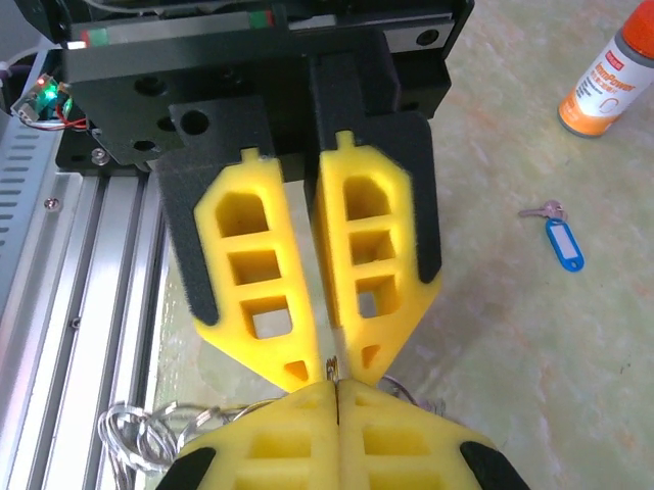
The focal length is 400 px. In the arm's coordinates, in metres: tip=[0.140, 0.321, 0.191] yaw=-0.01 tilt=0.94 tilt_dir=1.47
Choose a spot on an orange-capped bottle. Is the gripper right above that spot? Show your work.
Orange-capped bottle: pixel (620, 74)
Going straight down, the gripper lands at: (301, 440)
Gap right in the image ≈ 0.259 m
Gap up in the image ≈ 0.271 m
Image right, in the arm's axes = (cos(yaw), sin(yaw)) = (cos(-0.01), sin(-0.01)) = (1.000, -0.010)
Image up, in the arm's axes = (-sin(yaw), cos(yaw)) = (0.010, 1.000)
Move = gap right × image right + gap up × image up = 0.259 × (1.000, -0.010) + 0.271 × (0.010, 1.000) = (0.262, 0.268) m
Target = tip + move = (0.140, 0.321) + (0.262, 0.268) = (0.402, 0.589) m
Length of the move = √(0.262² + 0.268²) = 0.375 m
Lined up (within 0.02 m)? 0.375 ≥ 0.02, so no
